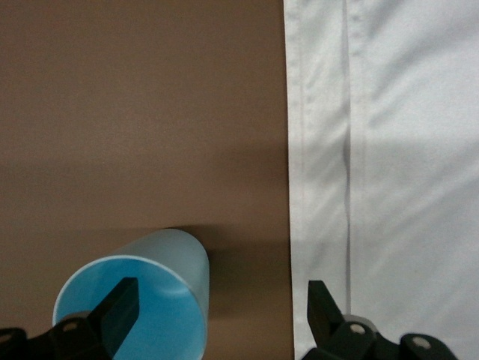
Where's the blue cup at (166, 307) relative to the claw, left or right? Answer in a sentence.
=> To grasp the blue cup at (166, 307), the jaws have to slide left.
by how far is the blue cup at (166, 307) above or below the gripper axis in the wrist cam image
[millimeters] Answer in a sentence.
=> In the gripper frame, the vertical correction needed to align with the blue cup at (166, 307) is 34 millimetres down.
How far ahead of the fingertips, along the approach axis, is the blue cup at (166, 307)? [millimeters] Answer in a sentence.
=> Measured along the approach axis, the fingertips are short of the blue cup at (166, 307) by 46 millimetres.
